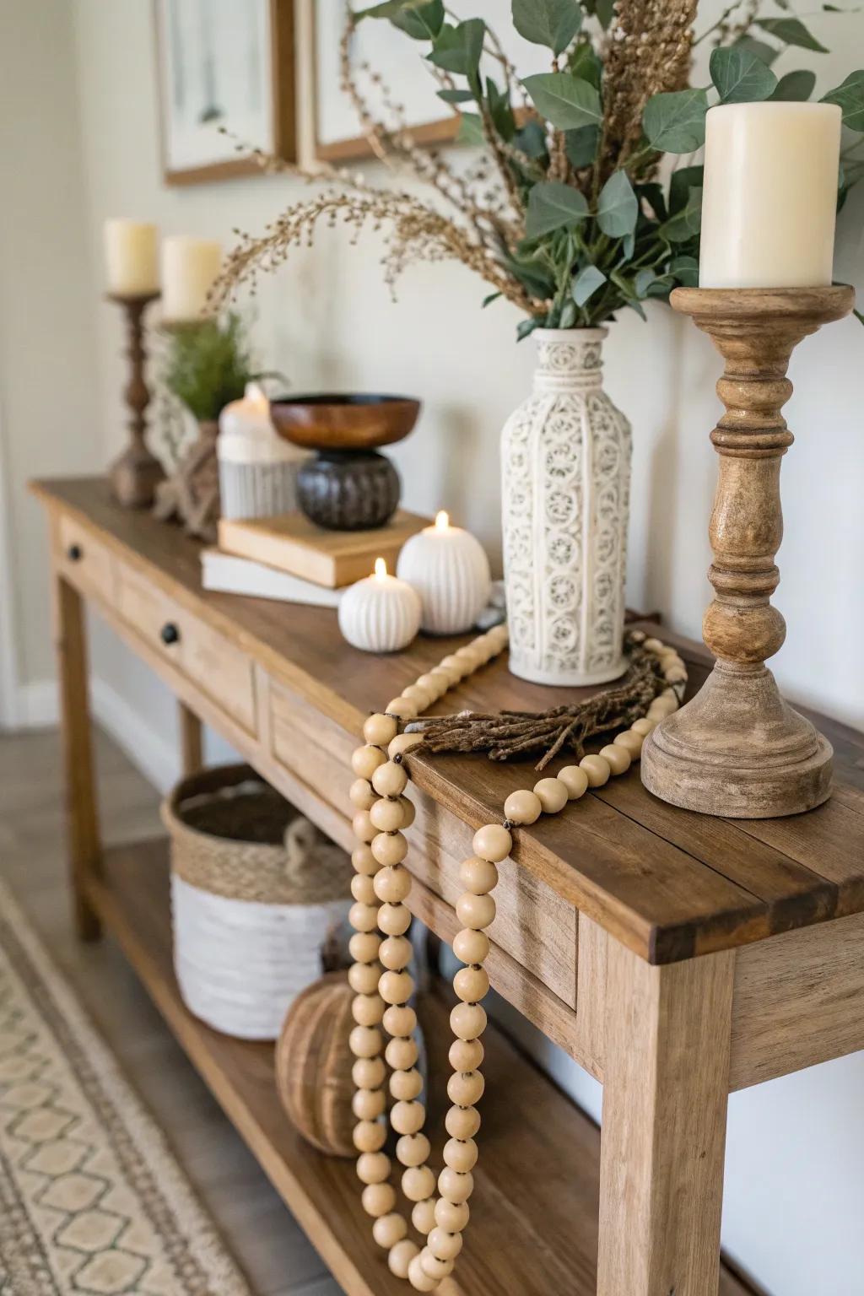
The range from the camera to the woven basket at (247, 899) is 189 centimetres.
Comparing how far the carved wooden ball at (319, 1066) and the white ceramic vase at (566, 517) are from the camera, the nearer is the white ceramic vase.
Relative to the camera, the cream pillar candle at (769, 195) sits at a depth of 110 centimetres.
In the real scene, the carved wooden ball at (319, 1066) and the cream pillar candle at (769, 195) are separated by 88 centimetres, point to point.
The z-distance from the camera to the wooden candlestick holder at (742, 575) is 117 centimetres.
